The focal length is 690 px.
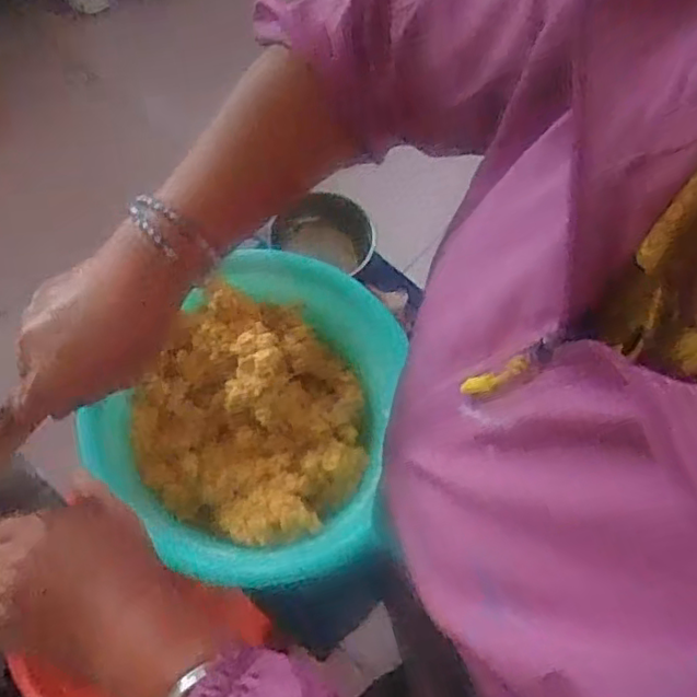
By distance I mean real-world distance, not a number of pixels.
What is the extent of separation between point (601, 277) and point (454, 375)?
10.5cm

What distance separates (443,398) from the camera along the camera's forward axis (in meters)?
0.339

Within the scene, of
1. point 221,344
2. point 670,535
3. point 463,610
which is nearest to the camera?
point 670,535

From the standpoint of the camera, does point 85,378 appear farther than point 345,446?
No

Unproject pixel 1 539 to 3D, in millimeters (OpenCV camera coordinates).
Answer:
(-211, 116, 418)

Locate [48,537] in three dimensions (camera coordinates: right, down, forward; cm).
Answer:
(-17.5, 11.1, 40.4)

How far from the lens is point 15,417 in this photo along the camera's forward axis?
406 millimetres

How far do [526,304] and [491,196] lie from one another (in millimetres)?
82

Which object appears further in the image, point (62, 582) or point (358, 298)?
point (358, 298)

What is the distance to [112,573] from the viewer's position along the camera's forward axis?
0.403 metres

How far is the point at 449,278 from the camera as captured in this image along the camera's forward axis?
358 mm

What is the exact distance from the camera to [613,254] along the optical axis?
0.784 ft

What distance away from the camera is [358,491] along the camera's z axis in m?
0.939

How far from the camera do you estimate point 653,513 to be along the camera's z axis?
218mm

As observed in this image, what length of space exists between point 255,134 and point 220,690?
0.992 ft

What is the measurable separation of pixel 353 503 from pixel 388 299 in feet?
1.067

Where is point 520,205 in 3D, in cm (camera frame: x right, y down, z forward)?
(7.6, -6.4, 30.8)

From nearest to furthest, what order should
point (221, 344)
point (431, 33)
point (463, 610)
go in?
point (463, 610) < point (431, 33) < point (221, 344)

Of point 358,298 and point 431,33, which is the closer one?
point 431,33

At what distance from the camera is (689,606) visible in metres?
0.202

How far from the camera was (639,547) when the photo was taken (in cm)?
22.1

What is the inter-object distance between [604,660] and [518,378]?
10.1cm

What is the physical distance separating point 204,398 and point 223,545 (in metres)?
0.205
